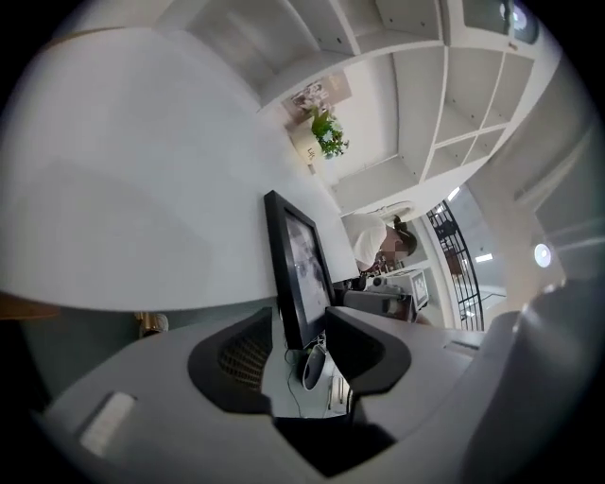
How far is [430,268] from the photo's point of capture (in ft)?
10.503

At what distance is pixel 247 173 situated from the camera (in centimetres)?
15.2

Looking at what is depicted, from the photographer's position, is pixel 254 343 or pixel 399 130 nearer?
pixel 254 343

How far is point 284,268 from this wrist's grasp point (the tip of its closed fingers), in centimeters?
3.9

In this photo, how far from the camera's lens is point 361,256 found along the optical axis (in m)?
0.835

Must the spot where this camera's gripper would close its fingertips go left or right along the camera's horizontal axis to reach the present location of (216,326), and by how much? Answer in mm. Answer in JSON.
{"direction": "left", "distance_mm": 52}

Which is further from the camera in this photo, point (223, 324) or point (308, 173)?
point (308, 173)

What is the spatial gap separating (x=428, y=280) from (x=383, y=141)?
15.436ft

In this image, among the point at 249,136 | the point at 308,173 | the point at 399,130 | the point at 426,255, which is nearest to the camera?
the point at 249,136

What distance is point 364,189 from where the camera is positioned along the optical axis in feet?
2.702

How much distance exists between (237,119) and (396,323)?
294 millimetres

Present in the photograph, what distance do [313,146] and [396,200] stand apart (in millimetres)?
1403

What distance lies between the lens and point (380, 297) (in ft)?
0.595

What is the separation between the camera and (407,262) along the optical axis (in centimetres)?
372.1

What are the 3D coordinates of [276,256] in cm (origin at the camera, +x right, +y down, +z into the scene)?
(-2.4, 1.5, 12.9)

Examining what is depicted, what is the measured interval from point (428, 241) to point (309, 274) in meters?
4.856

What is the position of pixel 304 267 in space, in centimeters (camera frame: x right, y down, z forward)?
(0.3, 2.9, 15.3)

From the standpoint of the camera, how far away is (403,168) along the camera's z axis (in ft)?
2.363

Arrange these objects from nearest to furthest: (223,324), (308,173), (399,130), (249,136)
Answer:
(223,324) → (249,136) → (308,173) → (399,130)

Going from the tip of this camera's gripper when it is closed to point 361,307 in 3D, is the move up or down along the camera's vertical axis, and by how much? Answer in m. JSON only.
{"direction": "down", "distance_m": 0.036}

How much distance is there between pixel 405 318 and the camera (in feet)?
0.601

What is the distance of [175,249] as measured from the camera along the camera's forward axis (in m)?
0.068

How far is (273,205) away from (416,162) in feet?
2.825

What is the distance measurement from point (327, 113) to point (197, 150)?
18.19 inches

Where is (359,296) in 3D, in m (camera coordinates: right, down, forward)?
(0.077, 0.075, 0.177)

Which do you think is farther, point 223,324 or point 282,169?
point 282,169

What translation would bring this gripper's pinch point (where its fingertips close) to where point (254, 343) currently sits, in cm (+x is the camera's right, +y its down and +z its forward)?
(-3.5, 0.6, -4.1)
